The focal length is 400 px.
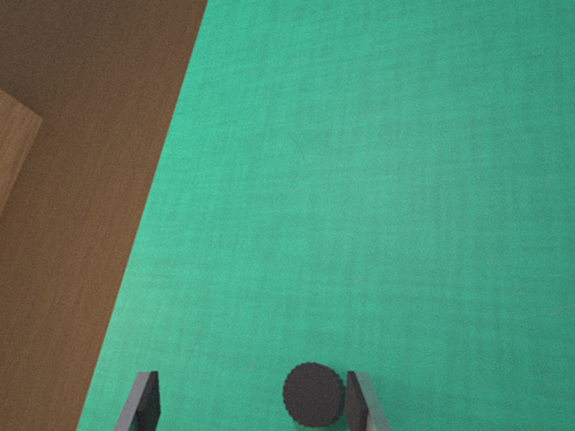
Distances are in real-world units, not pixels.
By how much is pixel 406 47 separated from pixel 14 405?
4.846 feet

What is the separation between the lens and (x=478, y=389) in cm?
18.1

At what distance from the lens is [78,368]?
3.763ft

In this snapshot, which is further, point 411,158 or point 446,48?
point 446,48

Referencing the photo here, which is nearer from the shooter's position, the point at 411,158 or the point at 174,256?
the point at 411,158

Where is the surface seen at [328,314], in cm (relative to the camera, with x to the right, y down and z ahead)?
(2.2, 5.4, 21.8)

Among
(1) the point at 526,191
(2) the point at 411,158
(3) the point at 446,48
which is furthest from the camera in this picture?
(3) the point at 446,48

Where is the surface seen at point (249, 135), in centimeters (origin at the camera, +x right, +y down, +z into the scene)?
(-2.9, -6.0, 29.5)

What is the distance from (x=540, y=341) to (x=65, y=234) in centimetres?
155.6

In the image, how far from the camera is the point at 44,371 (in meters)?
1.19

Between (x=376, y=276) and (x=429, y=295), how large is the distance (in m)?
0.03

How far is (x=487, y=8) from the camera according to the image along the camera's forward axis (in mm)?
263

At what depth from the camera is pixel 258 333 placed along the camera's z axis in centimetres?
22.8

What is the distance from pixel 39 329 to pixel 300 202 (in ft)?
4.51

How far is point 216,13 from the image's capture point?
37.8 centimetres

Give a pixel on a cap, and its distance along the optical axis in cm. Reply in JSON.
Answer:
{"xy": [314, 395], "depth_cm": 19.1}

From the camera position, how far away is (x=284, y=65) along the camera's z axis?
1.023ft

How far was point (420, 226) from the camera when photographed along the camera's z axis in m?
0.22
